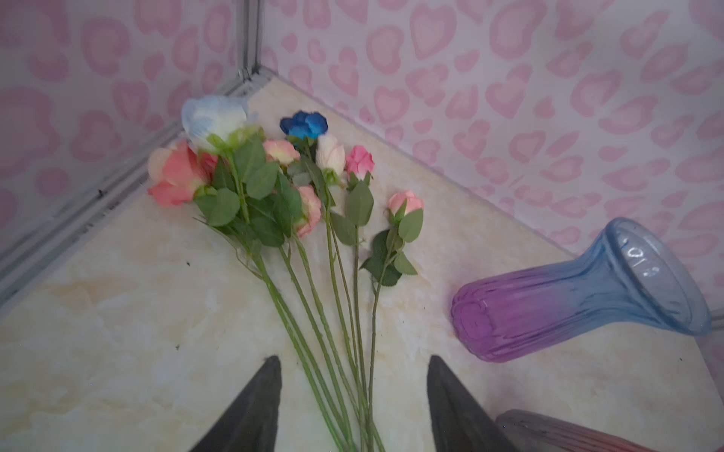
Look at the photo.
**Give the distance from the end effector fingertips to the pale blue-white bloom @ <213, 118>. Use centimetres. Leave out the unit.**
29.5

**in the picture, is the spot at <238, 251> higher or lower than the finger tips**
higher

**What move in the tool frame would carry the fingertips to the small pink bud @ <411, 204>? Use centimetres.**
right by 9.3 / down by 7.0 / forward by 31.9

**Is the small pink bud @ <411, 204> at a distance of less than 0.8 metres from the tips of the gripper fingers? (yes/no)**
yes

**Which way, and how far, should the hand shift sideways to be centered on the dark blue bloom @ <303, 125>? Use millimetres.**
left by 80

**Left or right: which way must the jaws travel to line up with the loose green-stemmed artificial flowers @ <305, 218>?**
left

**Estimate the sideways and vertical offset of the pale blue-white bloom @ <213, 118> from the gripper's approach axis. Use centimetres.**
left by 15.8 / up by 6.1

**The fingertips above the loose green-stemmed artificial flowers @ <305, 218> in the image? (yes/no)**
no

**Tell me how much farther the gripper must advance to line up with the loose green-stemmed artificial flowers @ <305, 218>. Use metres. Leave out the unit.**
0.241

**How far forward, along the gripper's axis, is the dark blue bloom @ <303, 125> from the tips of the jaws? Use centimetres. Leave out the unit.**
36.0

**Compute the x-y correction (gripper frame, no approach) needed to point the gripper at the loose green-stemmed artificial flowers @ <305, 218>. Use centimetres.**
left by 6.5 / down by 5.6

